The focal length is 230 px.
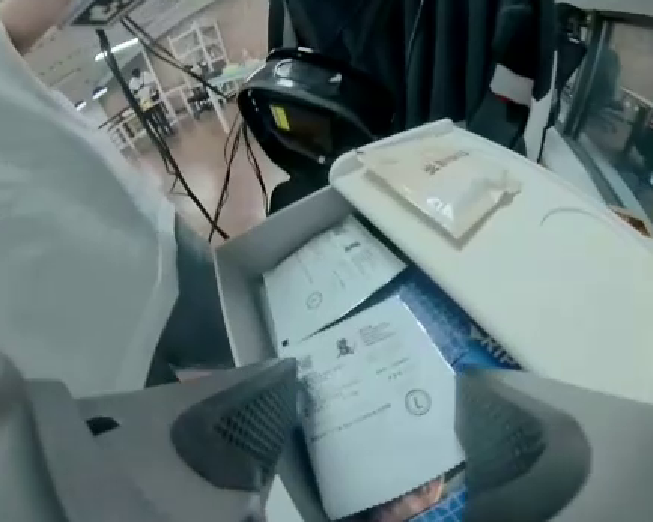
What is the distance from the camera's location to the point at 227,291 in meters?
0.149

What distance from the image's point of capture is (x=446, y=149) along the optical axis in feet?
0.514

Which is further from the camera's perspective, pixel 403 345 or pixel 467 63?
pixel 467 63

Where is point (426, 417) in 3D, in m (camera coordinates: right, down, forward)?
(0.045, 0.076, 0.089)

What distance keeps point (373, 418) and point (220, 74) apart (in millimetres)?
4083

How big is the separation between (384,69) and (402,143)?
0.610 feet

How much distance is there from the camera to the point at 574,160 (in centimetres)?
109.1

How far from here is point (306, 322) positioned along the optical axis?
0.149 m

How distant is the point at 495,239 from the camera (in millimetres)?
104

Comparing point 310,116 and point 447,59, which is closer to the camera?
point 447,59

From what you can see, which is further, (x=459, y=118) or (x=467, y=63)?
(x=459, y=118)

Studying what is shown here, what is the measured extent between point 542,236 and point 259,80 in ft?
1.174

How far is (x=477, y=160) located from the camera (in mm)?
132

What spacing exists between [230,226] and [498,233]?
1.776 m

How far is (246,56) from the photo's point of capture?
2.568 meters

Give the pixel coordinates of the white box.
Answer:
(595, 294)

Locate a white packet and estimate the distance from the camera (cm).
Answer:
(366, 390), 10.7 cm

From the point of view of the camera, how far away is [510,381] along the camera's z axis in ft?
0.212

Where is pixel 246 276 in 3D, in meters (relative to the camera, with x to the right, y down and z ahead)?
(-0.067, 0.013, 0.187)
